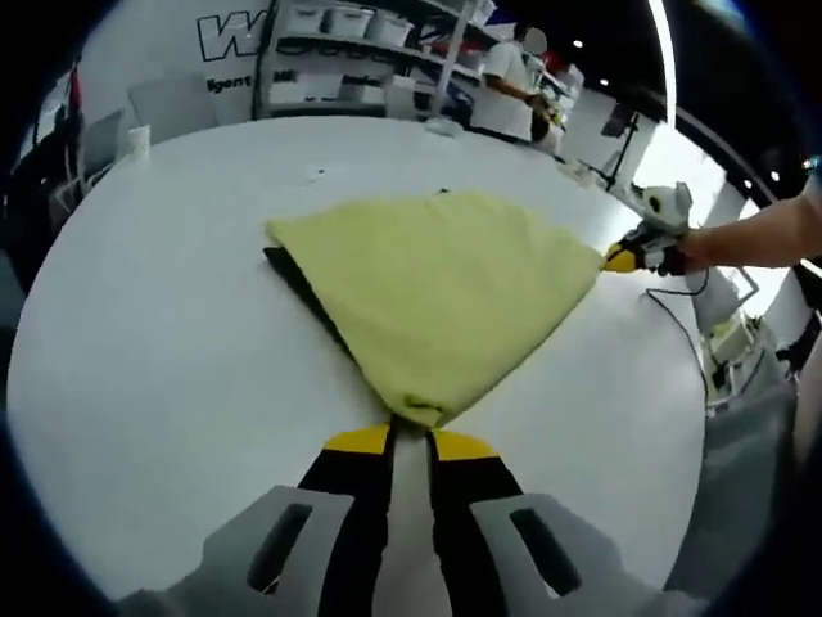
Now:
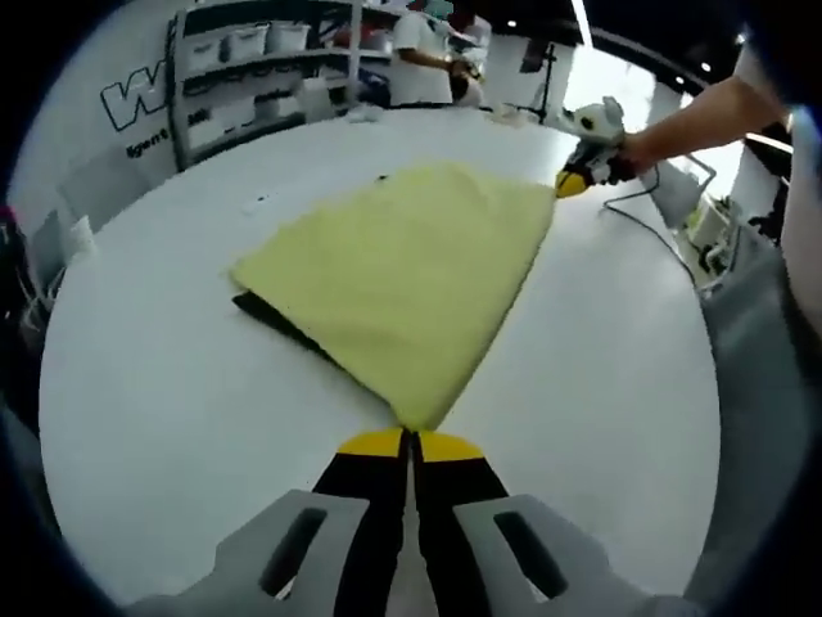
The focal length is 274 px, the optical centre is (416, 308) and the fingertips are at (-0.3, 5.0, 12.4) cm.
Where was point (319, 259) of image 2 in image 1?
[363, 246]
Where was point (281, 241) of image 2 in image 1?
[329, 216]
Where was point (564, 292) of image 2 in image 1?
[587, 361]
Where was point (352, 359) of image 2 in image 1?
[364, 351]
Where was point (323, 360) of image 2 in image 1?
[334, 341]
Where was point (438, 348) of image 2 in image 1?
[450, 369]
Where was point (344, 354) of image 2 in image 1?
[357, 344]
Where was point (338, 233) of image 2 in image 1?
[388, 229]
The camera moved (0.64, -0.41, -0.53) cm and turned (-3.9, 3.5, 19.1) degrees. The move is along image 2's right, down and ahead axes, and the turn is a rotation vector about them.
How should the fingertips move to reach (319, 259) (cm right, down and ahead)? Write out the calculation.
Match in image 1: (363, 246)
Lens distortion: small
Without the rotation = (363, 246) rotated by (3.9, -3.5, -19.1) degrees = (324, 250)
Parallax in y = 250 - 259 = -9 px, too small to triangulate
Depth by eye ~ 20.4 cm
Right of the camera ~ -7.7 cm
Down from the camera ~ -3.9 cm
Offset = (right, down, depth) - fingertips = (-7.7, -3.9, 20.4) - (-0.3, 5.0, 12.4) = (-7.4, -8.9, 8.0) cm
Would the fingertips close on that exact spot? no
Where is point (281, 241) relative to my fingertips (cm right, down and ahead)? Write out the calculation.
Match in image 1: (329, 216)
Lens distortion: too large to triangulate
Depth by eye ~ 22.8 cm
Right of the camera ~ -12.6 cm
Down from the camera ~ -6.3 cm
Offset = (right, down, depth) - fingertips = (-12.6, -6.3, 22.8) - (-0.3, 5.0, 12.4) = (-12.3, -11.3, 10.4) cm
Would the fingertips close on that exact spot? no
